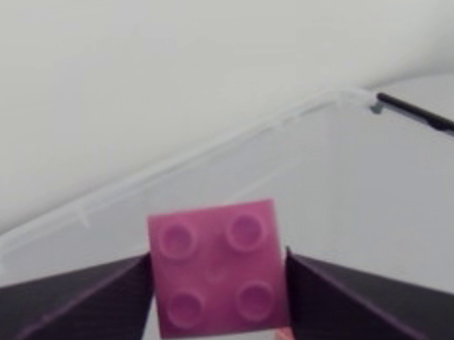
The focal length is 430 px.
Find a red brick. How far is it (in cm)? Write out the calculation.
Location: (221, 268)
Opposite edges: (153, 277), (283, 263)
Span in pixels = √((283 − 153)² + (277 − 263)²) = 131 px
Actual span ≈ 3.1 cm
Distance from the camera = focal length × actual span ÷ span in pixels = 430 × 3.1 ÷ 131 = 10.2 cm
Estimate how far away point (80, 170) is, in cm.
51.4
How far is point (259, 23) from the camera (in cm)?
55.6
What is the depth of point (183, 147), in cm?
57.9
